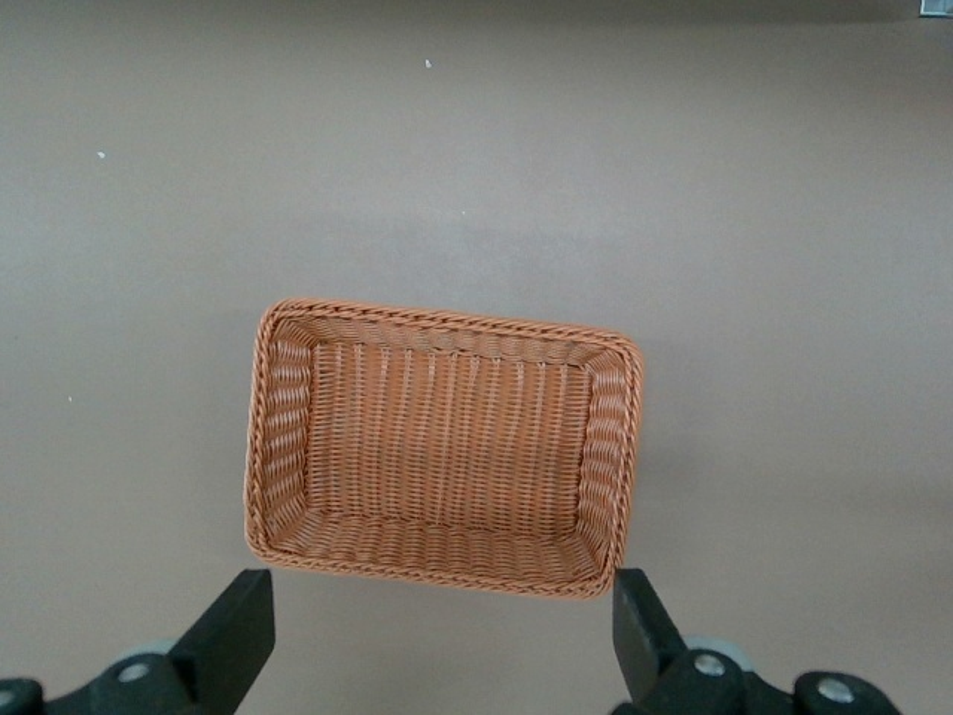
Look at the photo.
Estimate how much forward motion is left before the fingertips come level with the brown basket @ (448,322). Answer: Approximately 33.1 cm
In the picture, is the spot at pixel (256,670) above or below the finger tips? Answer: Below
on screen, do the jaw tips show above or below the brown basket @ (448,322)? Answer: Below
